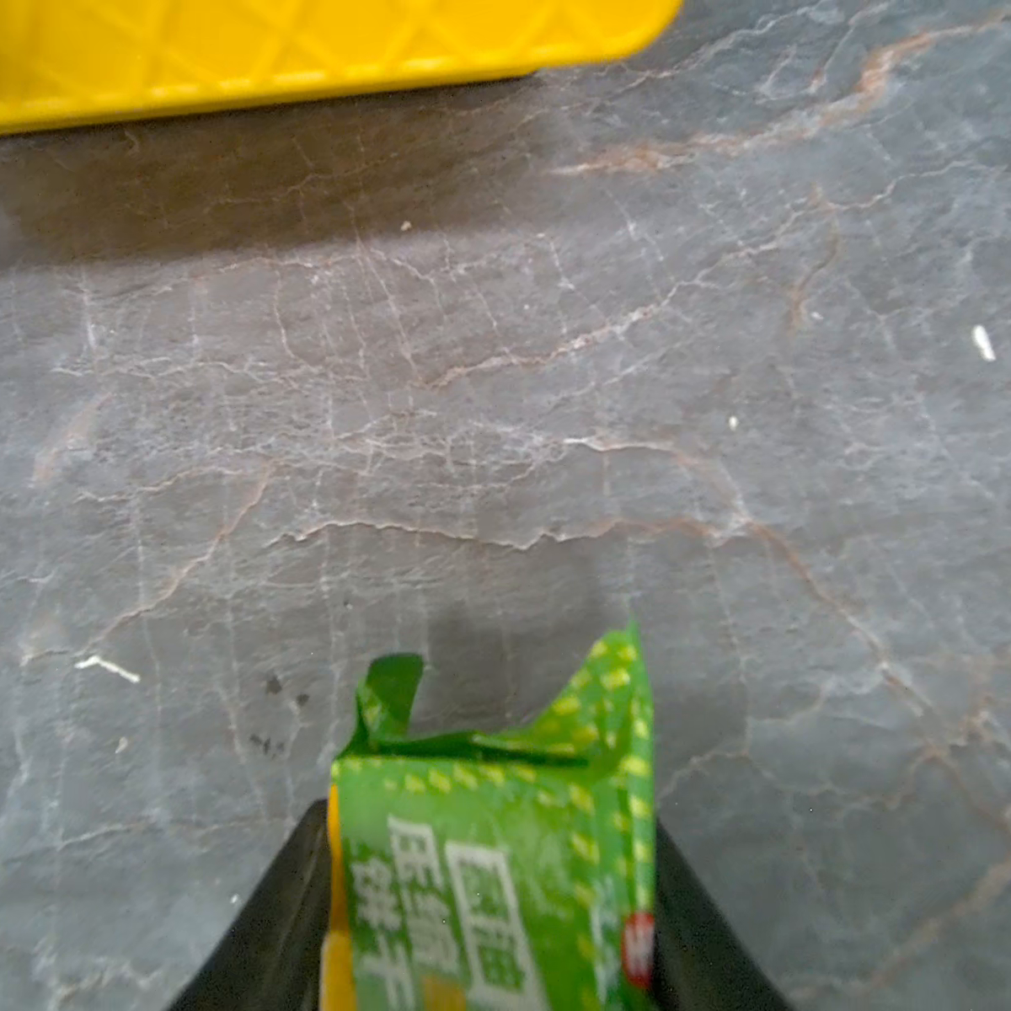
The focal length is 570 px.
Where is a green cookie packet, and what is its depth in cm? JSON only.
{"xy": [489, 833], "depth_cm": 6.4}
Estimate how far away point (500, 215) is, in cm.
15.3
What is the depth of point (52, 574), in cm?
12.5
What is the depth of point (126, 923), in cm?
10.1
